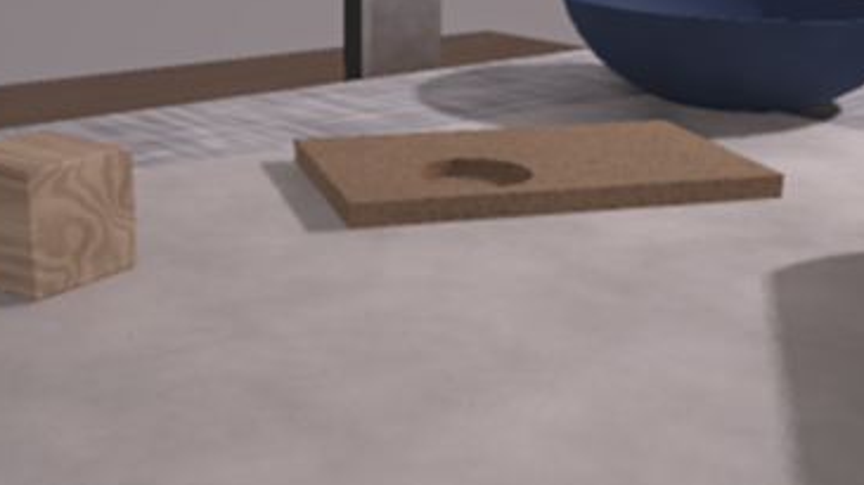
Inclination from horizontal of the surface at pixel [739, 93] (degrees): 36
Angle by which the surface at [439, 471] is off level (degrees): 0
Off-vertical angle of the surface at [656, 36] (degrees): 26
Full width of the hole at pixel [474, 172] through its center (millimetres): 42
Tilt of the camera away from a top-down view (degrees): 72
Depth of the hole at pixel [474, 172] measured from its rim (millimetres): 7
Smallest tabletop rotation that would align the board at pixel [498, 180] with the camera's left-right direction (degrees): 17
